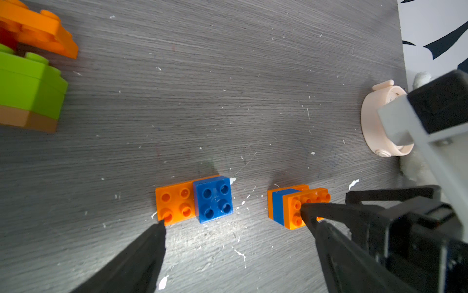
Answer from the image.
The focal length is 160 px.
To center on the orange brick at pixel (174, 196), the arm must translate left.
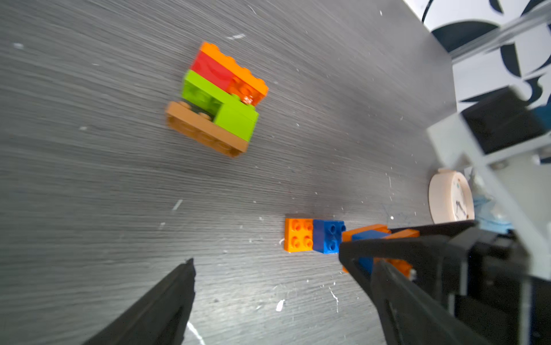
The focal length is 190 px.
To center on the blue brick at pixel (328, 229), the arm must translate right.
